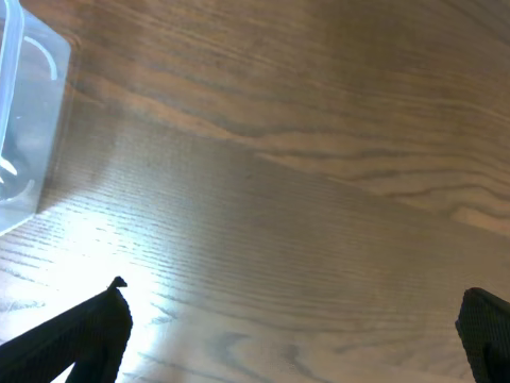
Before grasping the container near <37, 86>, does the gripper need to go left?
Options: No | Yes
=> Yes
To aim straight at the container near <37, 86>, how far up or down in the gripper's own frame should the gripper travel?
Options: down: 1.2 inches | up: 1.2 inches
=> up: 1.2 inches
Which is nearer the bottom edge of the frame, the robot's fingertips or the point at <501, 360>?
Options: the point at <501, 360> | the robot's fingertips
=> the point at <501, 360>
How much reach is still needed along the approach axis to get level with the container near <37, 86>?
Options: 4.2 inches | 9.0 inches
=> 9.0 inches
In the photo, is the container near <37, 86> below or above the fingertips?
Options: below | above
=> above
